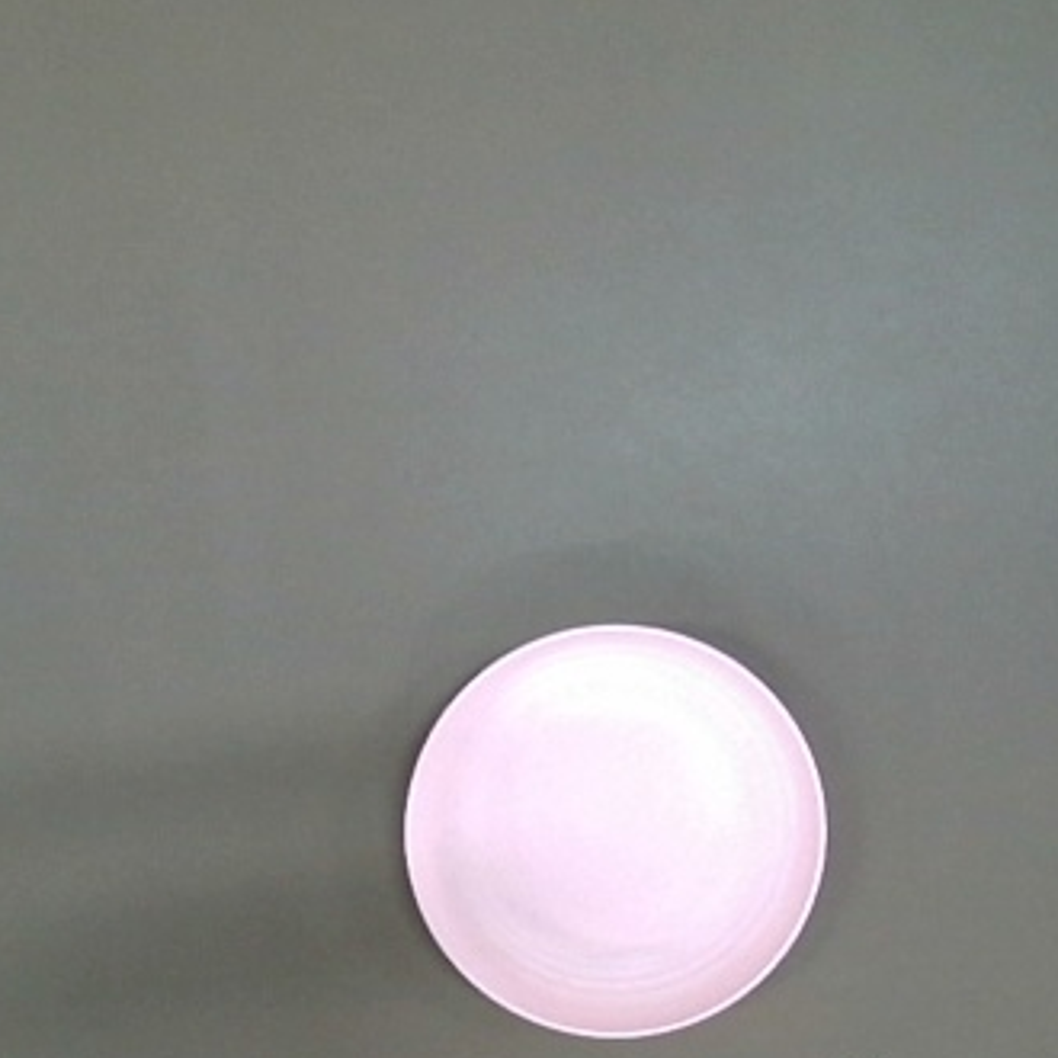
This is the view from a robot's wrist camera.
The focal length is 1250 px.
width of the pink plate:
19.5 cm
